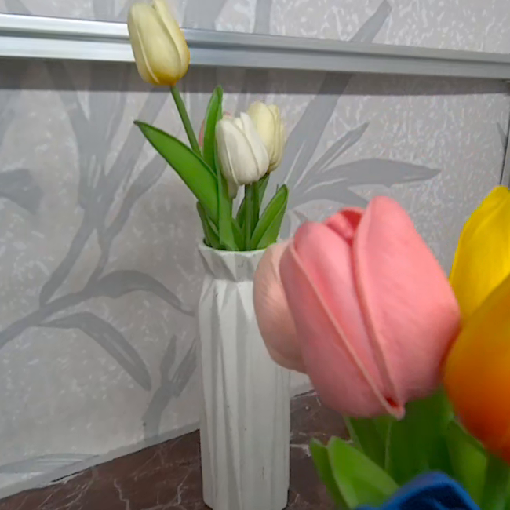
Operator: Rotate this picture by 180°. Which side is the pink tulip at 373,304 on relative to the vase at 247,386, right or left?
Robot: Left
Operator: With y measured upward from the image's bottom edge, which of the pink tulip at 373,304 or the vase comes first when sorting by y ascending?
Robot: The vase
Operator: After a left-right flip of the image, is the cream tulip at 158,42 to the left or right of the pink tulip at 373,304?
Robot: Right
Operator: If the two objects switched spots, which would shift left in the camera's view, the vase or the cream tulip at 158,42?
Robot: The vase
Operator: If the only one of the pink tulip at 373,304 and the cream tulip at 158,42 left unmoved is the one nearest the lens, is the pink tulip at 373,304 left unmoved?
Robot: Yes
